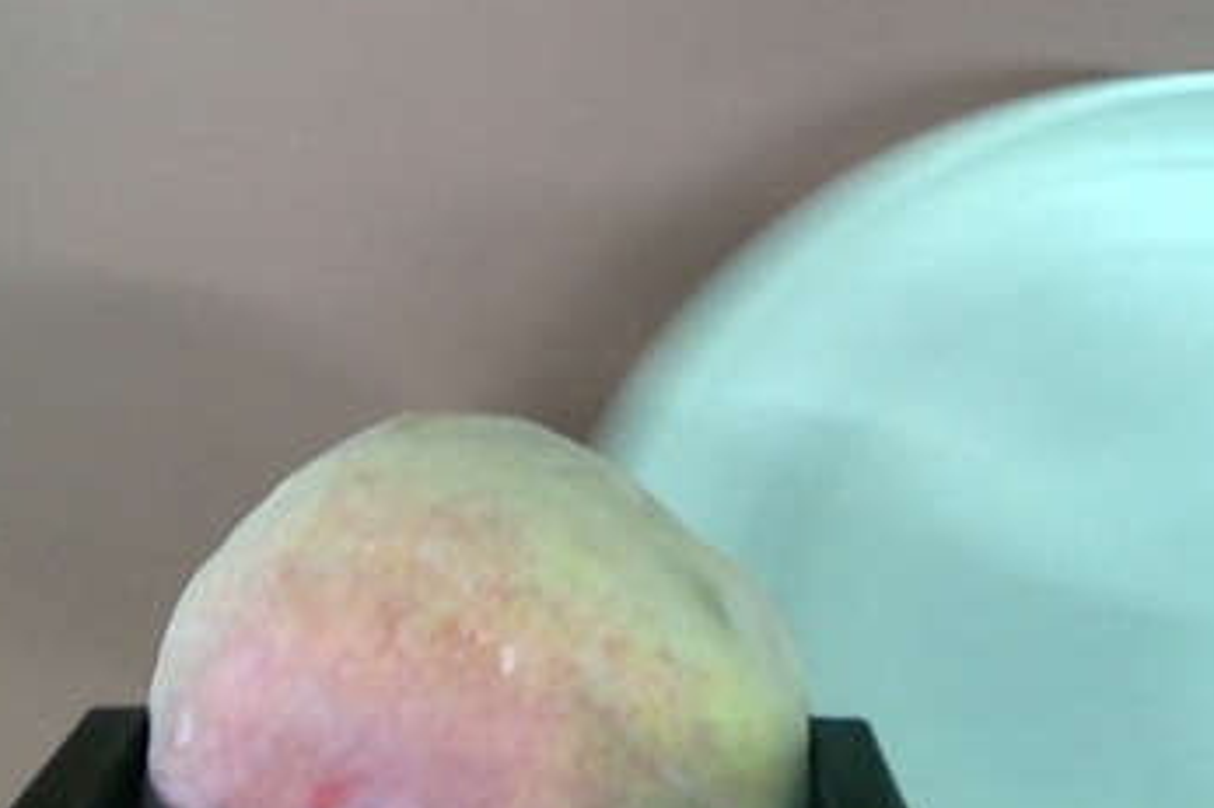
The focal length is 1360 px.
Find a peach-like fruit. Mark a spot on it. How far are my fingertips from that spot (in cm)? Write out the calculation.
Where the fingertips would meet: at (490, 764), depth ≈ 16.4 cm
Peach-like fruit: at (477, 739), depth ≈ 12.5 cm
Forward = object depth - fingertip depth = 12.5 - 16.4 = -3.9 cm
Right of the fingertips ≈ 0.1 cm
Down from the fingertips ≈ -1.7 cm
Distance = √(forward² + right² + down²) = √((-3.9)² + 0.1² + (-1.7)²) = 4.3 cm
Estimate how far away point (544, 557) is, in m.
0.135
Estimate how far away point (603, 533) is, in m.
0.140
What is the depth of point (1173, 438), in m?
0.251
